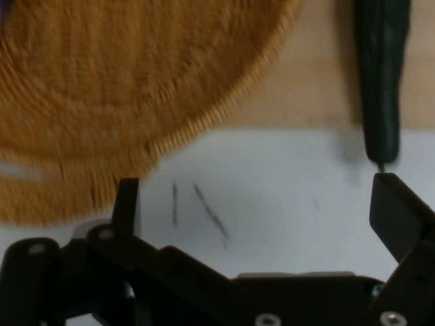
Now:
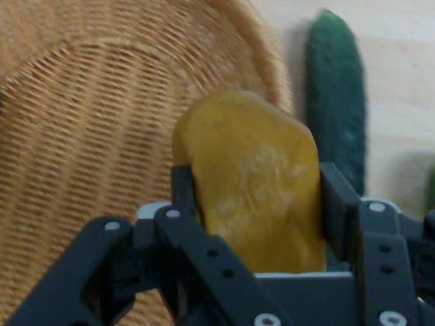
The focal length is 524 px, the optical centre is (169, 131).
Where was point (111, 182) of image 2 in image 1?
out of view
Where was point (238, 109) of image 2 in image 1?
out of view
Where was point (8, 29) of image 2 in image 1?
out of view
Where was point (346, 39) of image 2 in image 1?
out of view
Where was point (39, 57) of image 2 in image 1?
out of view
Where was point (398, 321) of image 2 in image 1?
on the gripper
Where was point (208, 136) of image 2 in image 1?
out of view
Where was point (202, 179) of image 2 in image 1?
out of view
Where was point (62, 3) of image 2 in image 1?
out of view
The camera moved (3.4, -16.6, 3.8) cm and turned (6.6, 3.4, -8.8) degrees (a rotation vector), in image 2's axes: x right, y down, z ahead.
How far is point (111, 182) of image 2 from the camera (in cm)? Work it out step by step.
In image 1: out of view, so can't triangulate
Depth by eye ≈ 36.1 cm
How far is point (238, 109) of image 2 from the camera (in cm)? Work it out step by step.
In image 1: out of view, so can't triangulate
Depth by eye ≈ 19.8 cm
